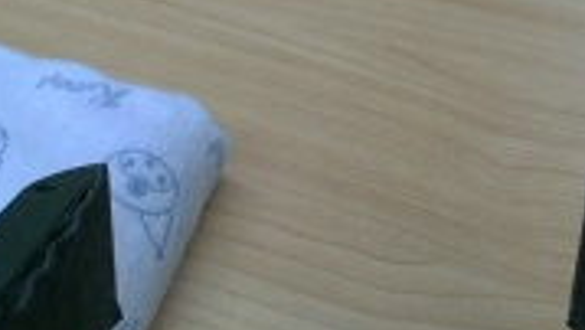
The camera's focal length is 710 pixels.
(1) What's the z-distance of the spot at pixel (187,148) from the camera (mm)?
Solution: 195 millimetres.
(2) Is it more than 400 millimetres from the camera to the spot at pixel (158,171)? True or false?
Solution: False.
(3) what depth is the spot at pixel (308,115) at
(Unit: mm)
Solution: 246 millimetres.
